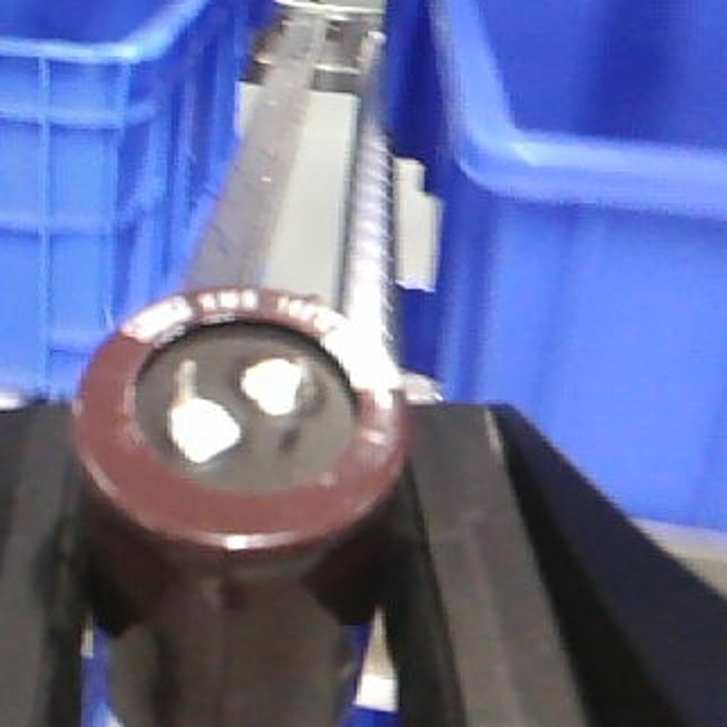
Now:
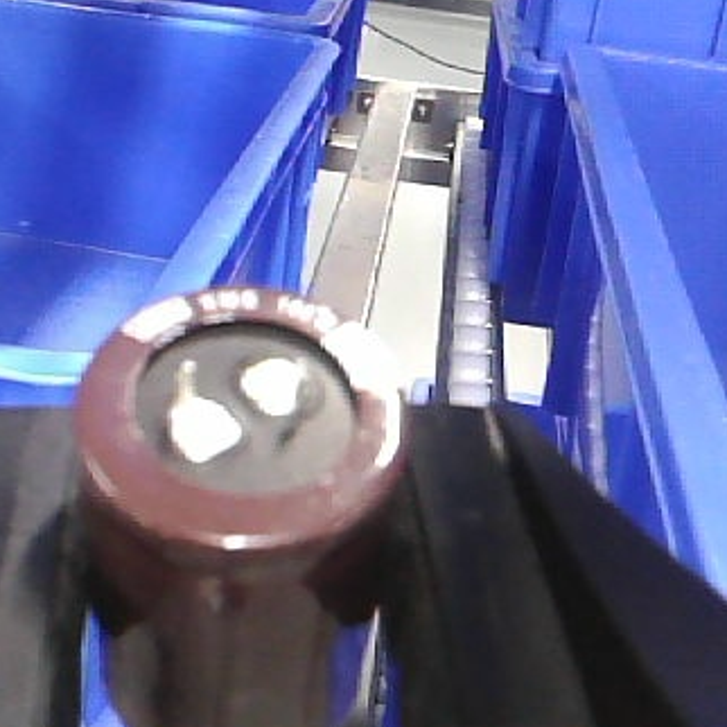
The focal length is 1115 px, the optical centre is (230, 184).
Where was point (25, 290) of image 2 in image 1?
hidden
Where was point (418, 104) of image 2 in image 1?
[331, 25]
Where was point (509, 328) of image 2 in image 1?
[401, 167]
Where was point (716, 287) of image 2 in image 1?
[552, 113]
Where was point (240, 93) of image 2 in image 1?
out of view
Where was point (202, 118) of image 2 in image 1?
[152, 0]
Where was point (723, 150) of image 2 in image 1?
[551, 4]
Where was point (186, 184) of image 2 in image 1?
hidden
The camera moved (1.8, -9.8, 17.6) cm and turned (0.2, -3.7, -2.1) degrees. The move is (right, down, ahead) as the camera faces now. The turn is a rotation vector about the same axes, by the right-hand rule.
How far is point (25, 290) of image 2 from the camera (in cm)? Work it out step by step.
In image 1: hidden, so can't triangulate
Depth by eye ≈ 66.9 cm
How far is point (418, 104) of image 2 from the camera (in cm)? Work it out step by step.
In image 1: (331, 25)
Lens distortion: small
Corrected for the turn = (331, 25) rotated by (-0.2, 3.7, 2.1) degrees = (410, 33)
Parallax in y = 33 − 104 = -71 px
Pixels from centre = 33 − 184 = -151 px
Depth = (focal length × move down − pixels from centre × move ahead) / parallax = (1115 × (-9.8) − (-151) × 17.6) / (-71) = (-10927 − (-2657.6)) / (-71) = -8269.4 / (-71) = 116.5 cm
